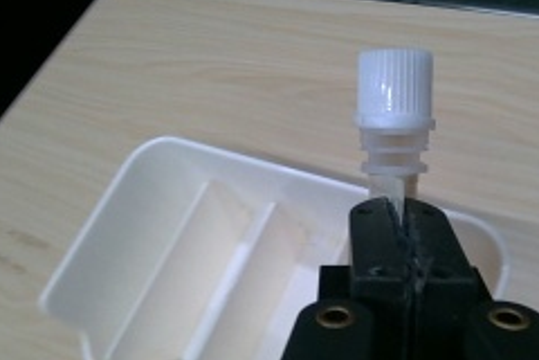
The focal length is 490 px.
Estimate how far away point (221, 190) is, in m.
0.327
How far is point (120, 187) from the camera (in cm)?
29.9
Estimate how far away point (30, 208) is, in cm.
44.2
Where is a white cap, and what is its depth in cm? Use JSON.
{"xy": [394, 91], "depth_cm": 10.8}
